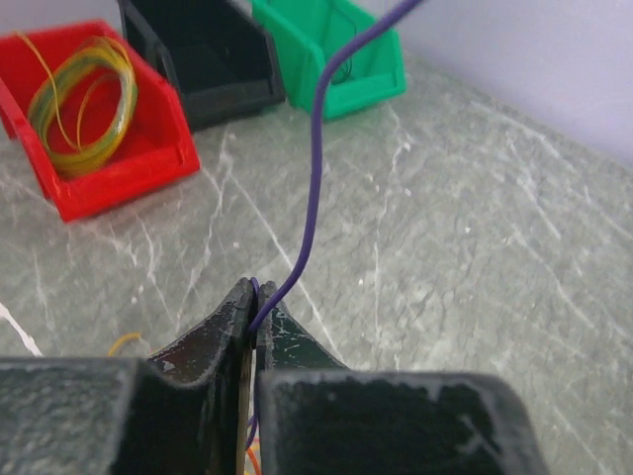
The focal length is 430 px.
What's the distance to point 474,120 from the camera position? 55.5 cm
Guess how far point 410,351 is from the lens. 32.9 cm
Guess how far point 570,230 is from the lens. 45.7 cm
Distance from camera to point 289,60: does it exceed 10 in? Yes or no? Yes
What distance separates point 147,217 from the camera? 35.3 cm
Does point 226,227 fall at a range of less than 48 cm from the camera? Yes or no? Yes
